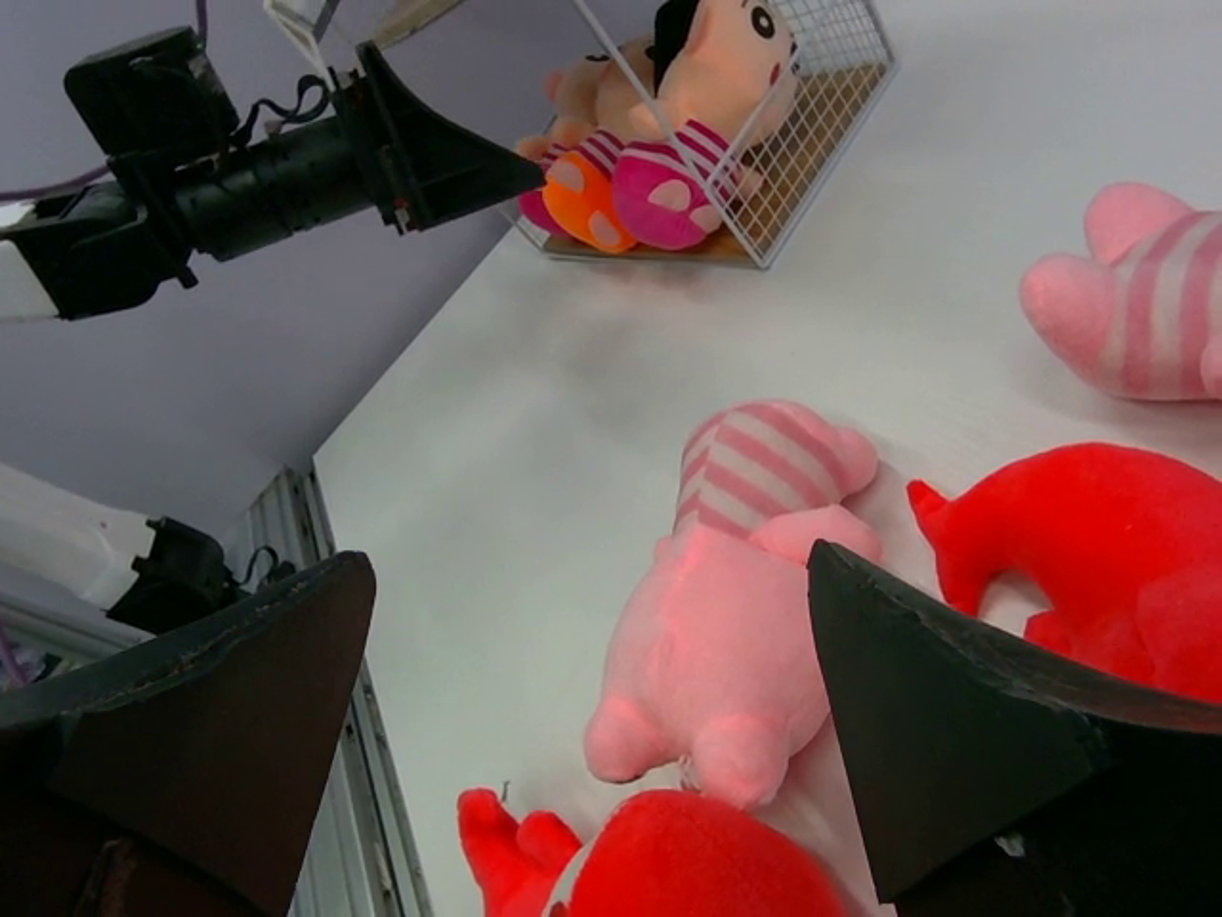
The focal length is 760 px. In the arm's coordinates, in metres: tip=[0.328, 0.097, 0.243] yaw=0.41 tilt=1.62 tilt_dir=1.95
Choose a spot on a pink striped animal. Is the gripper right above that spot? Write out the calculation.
Pink striped animal: pixel (1131, 314)
Going straight down, the gripper lands at: (941, 846)
Offset right in the image ≈ 0.138 m
Offset up in the image ≈ 0.145 m
Image right, in the arm's axes = (cos(yaw), sin(yaw)) = (cos(0.41), sin(0.41)) = (0.917, 0.399)
Image up, in the arm's axes = (-sin(yaw), cos(yaw)) = (-0.399, 0.917)
Move = offset right * image right + offset up * image up = 0.138 * (0.917, 0.399) + 0.145 * (-0.399, 0.917) = (0.069, 0.188) m
Goal = tip + move = (0.328, 0.097) + (0.069, 0.188) = (0.397, 0.285) m
Distance to move = sqrt(0.069^2 + 0.188^2) = 0.200 m
Lined up (within 0.02 m)? 0.200 >= 0.02, so no
